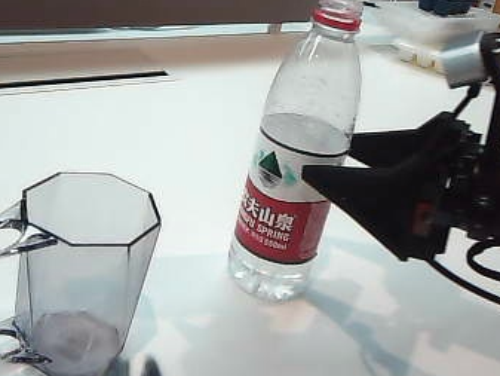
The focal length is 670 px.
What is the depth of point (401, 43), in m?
1.160
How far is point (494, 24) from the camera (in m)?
1.216
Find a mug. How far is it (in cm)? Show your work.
Position in the image: (86, 229)
Edges: (24, 362), (85, 172)
Size in pixels = sqrt((85 - 24)**2 + (362 - 172)**2) = 200 px
Actual size ~ 11.6 cm
Distance = focal length * actual size / size in pixels = 670 * 11.6 / 200 = 38.9 cm
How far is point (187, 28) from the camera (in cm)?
111.0
